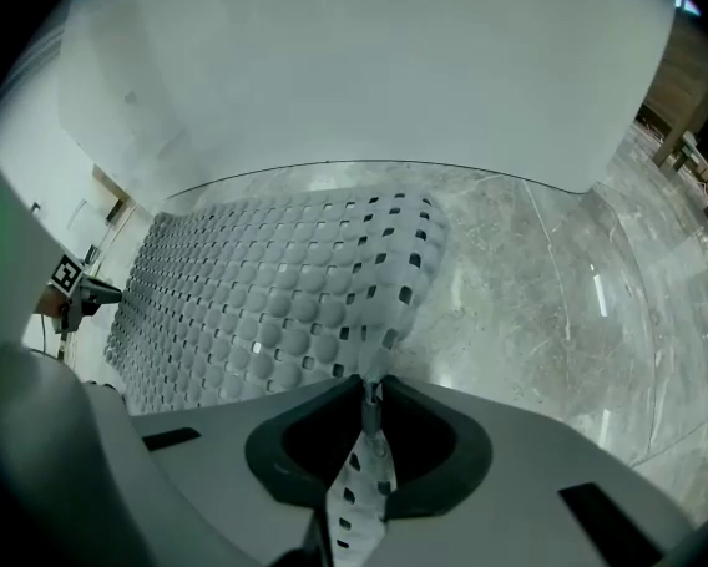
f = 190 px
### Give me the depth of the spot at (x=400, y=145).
Roughly 0.206 meters from the viewpoint.

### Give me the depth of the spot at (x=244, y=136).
Roughly 0.249 meters from the viewpoint.

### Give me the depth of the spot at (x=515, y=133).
Roughly 0.135 meters from the viewpoint.

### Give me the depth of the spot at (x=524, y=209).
Roughly 0.150 meters from the viewpoint.

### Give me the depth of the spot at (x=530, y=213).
Roughly 0.146 meters from the viewpoint.

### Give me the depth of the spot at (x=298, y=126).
Roughly 0.221 meters from the viewpoint.

